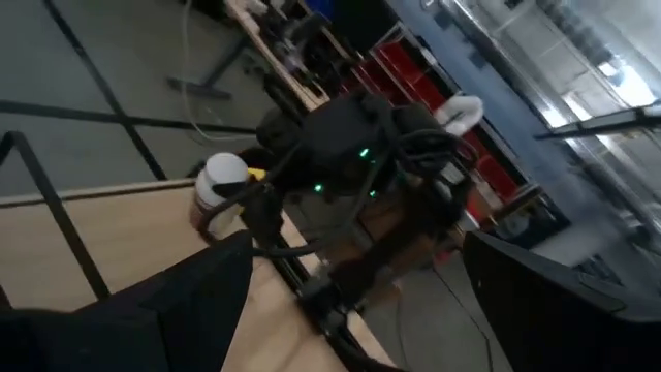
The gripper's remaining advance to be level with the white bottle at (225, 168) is 30.0 cm.
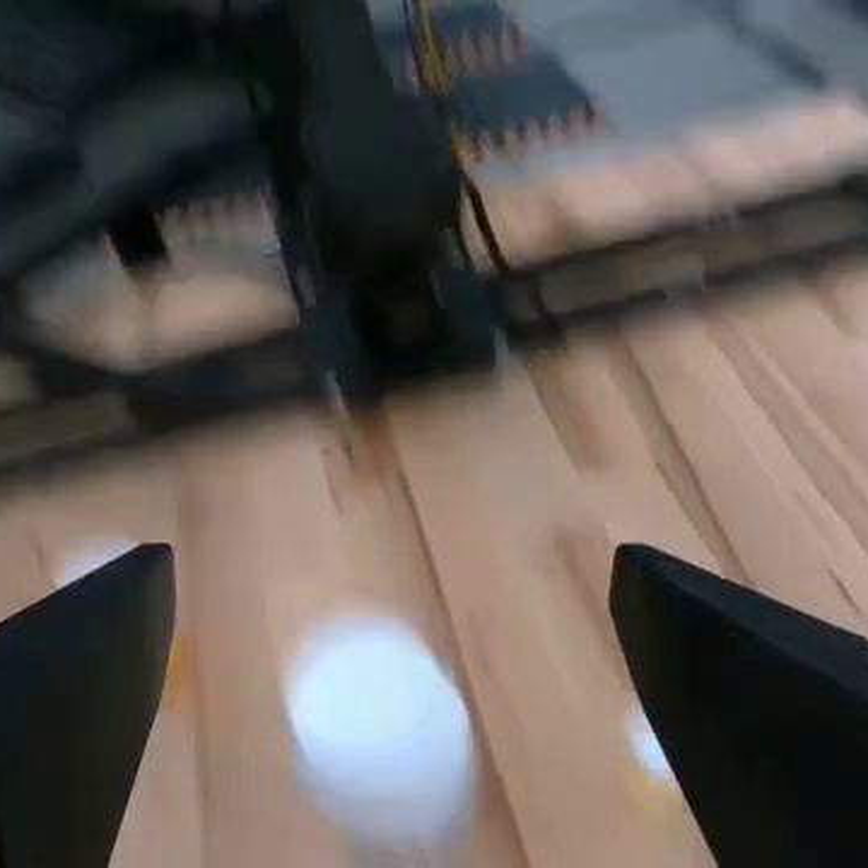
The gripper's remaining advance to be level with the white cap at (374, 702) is 21.5 cm.
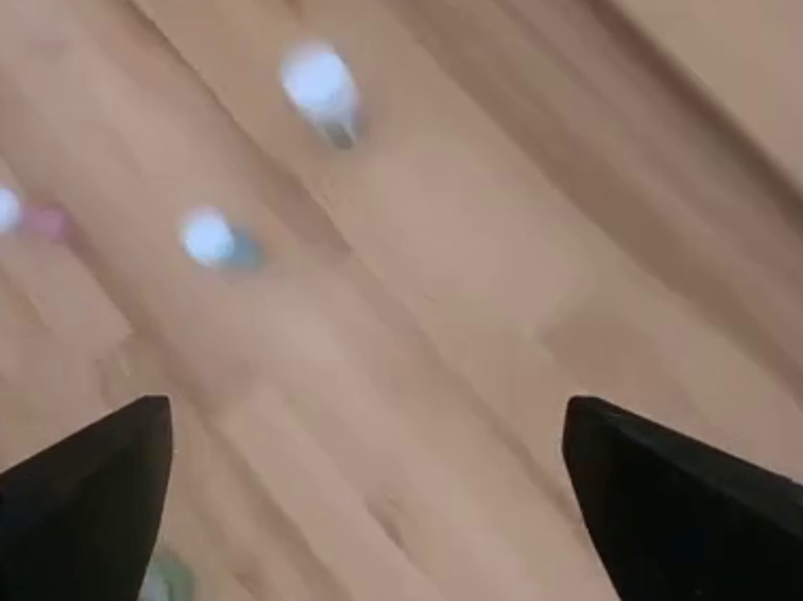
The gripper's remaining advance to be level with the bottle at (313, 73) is 28.1 cm.
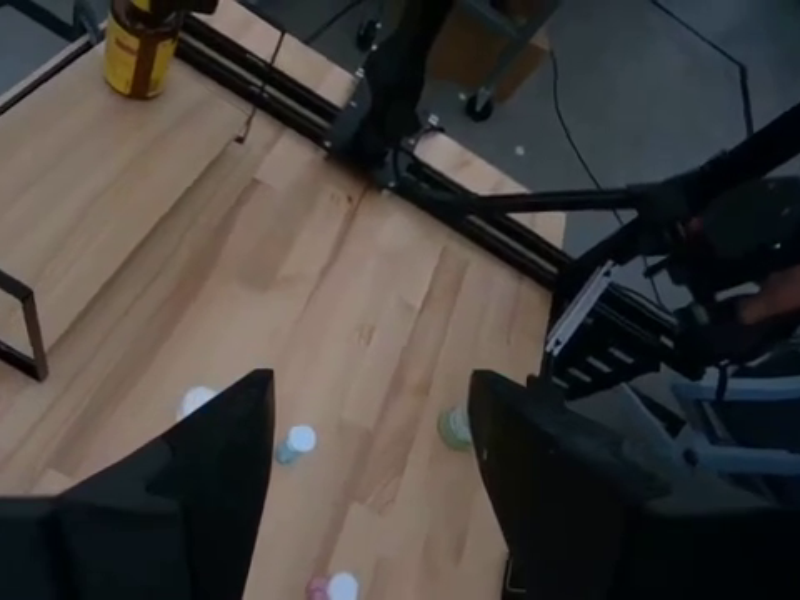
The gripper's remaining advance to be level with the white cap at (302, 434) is 34.1 cm.
